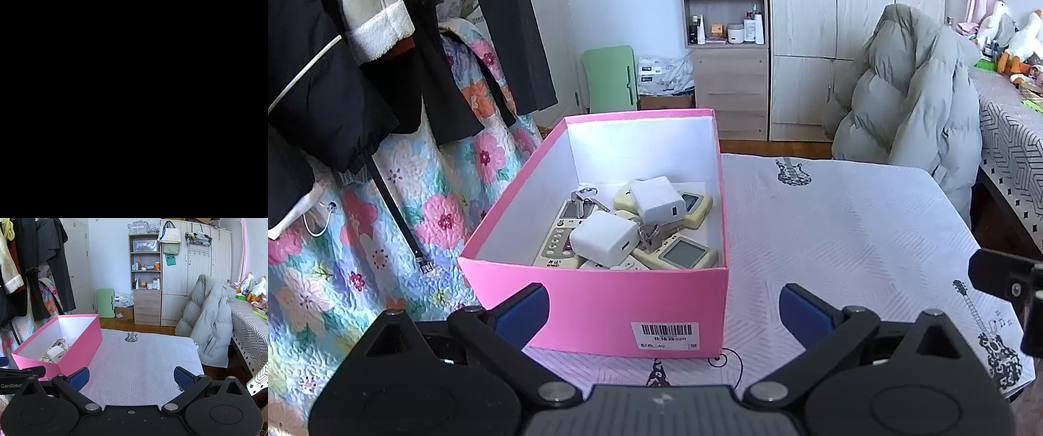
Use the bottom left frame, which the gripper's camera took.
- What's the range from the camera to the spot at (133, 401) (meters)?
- 0.287 meters.
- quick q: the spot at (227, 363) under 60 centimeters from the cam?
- No.
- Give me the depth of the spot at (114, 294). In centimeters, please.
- 252.8 centimeters.
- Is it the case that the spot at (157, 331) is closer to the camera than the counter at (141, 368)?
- No.
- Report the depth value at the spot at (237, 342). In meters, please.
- 0.724 meters.
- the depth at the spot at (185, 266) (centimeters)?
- 177.0 centimeters.
